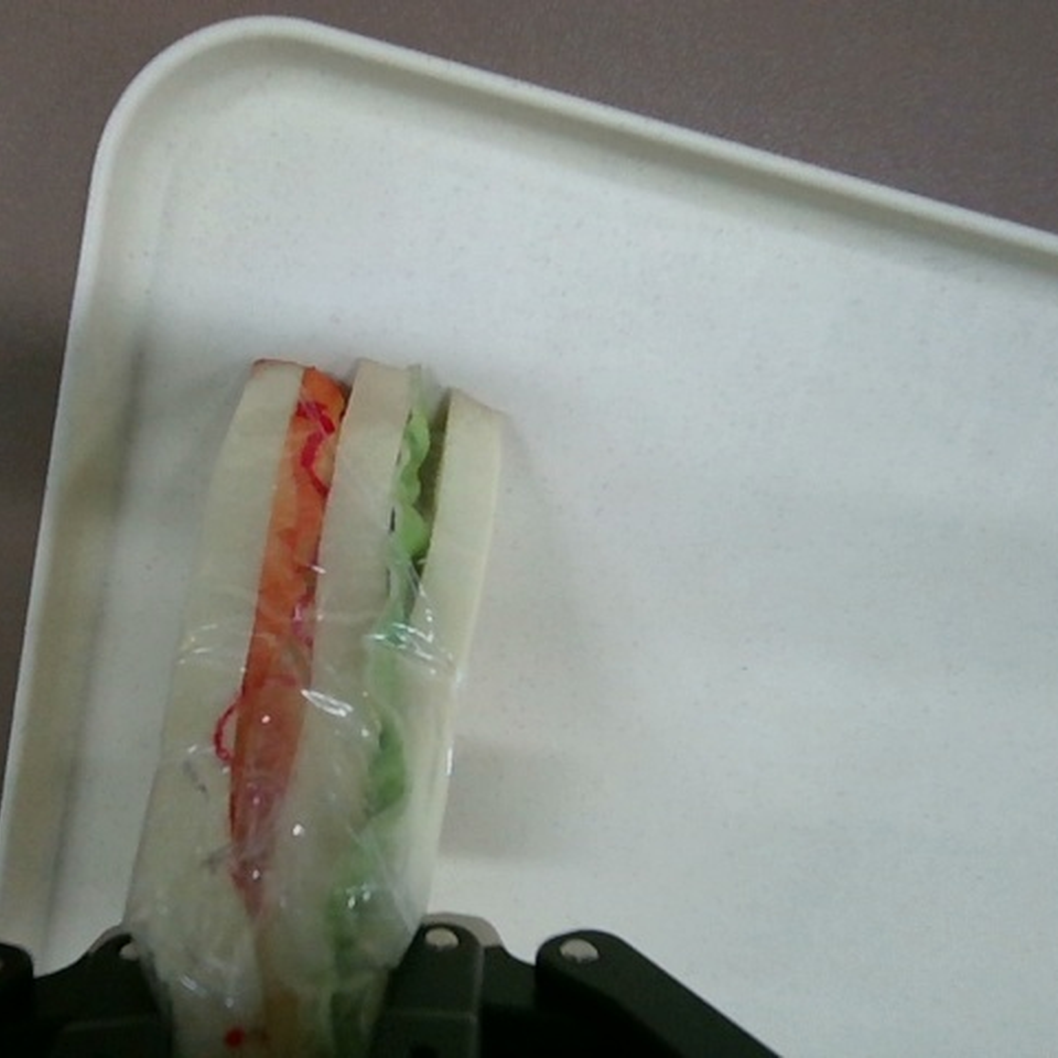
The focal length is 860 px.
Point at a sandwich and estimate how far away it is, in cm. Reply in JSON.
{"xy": [292, 832], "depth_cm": 11.0}
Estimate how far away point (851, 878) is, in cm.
20.7
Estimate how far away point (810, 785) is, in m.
0.201
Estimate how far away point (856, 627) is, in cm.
19.2
